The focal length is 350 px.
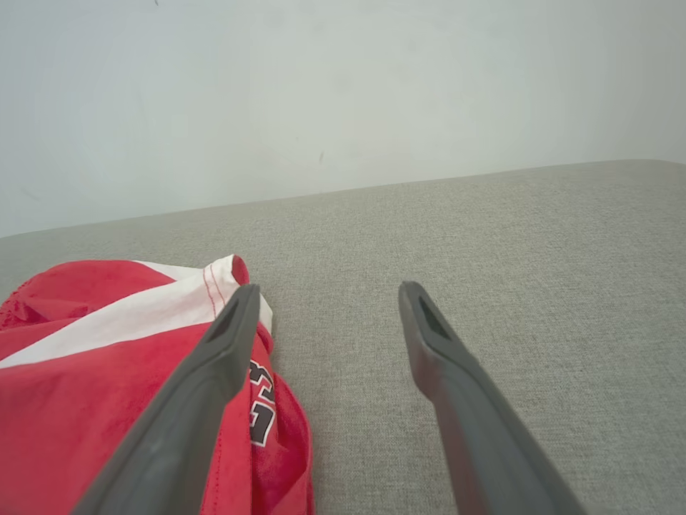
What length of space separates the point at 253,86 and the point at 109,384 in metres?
0.463

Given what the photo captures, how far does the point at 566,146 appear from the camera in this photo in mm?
506

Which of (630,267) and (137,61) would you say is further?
(137,61)

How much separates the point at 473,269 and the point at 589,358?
0.086 meters

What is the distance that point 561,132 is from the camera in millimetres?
497

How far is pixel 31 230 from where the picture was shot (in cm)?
65.5

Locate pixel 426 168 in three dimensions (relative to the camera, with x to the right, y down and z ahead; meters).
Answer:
(0.129, -0.138, 0.545)

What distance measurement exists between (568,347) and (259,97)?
0.492 m

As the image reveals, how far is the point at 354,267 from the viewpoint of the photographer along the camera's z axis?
0.263 meters

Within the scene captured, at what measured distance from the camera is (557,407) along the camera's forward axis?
0.162 meters

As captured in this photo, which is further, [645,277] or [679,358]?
[645,277]

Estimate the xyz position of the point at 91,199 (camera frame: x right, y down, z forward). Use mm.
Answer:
(-452, -103, 617)

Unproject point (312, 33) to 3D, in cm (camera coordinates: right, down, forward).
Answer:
(-4.0, -29.8, 46.1)

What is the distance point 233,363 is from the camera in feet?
0.268

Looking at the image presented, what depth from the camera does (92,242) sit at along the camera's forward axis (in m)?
0.370

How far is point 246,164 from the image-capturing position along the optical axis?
563 millimetres

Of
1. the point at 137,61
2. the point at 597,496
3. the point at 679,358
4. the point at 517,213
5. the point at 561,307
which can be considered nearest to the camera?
the point at 597,496

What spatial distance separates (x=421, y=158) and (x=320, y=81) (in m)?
0.185

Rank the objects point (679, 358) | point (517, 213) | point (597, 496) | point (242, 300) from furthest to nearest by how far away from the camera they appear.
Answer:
point (517, 213) > point (679, 358) > point (597, 496) > point (242, 300)

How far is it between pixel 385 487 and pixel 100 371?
0.452 feet

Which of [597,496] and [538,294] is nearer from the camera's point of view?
[597,496]

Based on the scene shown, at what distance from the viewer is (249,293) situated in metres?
0.099

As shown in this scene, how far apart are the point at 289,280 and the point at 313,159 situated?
33.6cm
